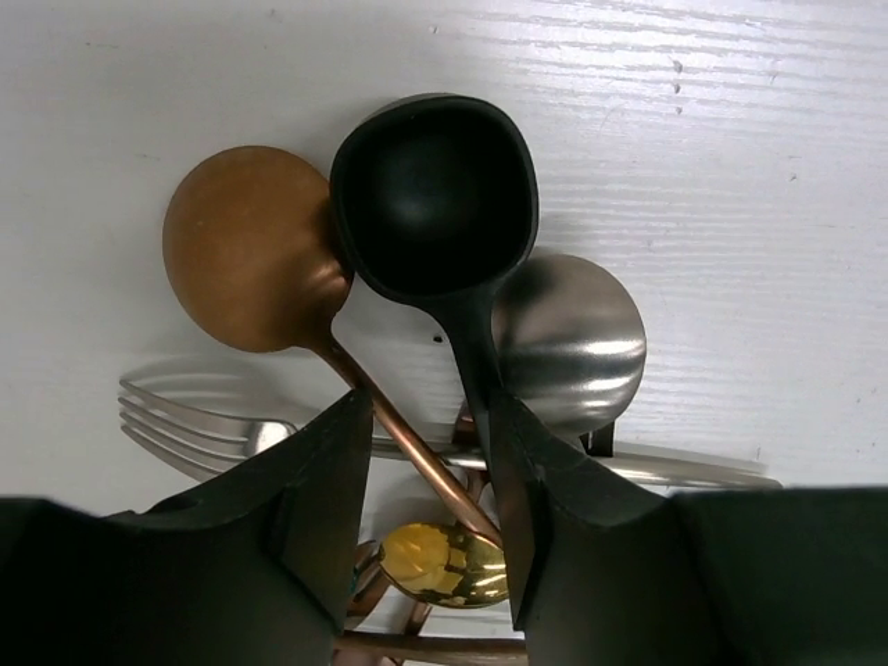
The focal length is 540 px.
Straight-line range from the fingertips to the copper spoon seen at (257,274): fifty-five millimetres.
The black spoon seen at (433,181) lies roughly fifty-eight millimetres from the fingertips.
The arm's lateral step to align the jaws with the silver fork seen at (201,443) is seventy-two millimetres left.
